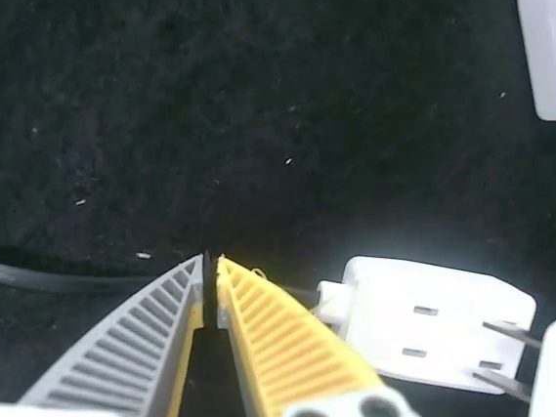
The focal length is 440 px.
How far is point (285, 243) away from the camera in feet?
0.400

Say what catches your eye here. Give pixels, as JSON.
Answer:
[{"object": "grey cord", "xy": [12, 272]}]

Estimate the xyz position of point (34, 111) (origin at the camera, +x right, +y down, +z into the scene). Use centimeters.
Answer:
(-5.5, -2.2, 9.9)

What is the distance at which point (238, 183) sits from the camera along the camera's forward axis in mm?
115

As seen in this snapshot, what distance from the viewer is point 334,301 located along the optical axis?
12.2 cm

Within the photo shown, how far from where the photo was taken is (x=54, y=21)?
9.6cm

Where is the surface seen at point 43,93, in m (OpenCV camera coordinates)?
(-0.053, -0.026, 0.099)

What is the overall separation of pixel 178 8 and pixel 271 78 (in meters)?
0.027

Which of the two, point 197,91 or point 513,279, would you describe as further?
point 513,279

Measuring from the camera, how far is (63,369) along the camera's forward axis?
0.078 m

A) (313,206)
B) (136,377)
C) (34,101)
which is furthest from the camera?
(313,206)

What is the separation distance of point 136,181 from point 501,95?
0.102 m

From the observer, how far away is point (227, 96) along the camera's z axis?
0.109m

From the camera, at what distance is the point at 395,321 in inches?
4.51

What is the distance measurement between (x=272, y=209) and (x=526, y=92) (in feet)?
0.260

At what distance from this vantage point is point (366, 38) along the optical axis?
114 millimetres

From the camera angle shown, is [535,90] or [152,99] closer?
[152,99]

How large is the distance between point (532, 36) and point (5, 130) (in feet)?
0.438
